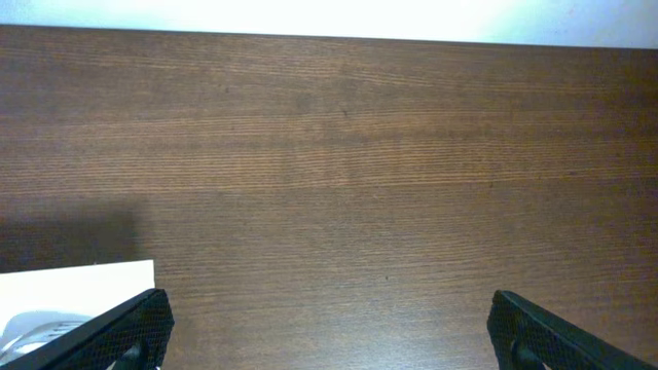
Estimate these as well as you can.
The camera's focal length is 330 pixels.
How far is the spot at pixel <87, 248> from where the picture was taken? About 27.2 centimeters.
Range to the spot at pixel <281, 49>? The camera is 32.2 centimeters from the spot at pixel <281, 49>.
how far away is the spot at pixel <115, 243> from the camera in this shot 27.6 centimeters.
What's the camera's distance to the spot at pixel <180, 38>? That's 30.9 centimeters.
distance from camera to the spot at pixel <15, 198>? Roughly 27.0 centimeters.
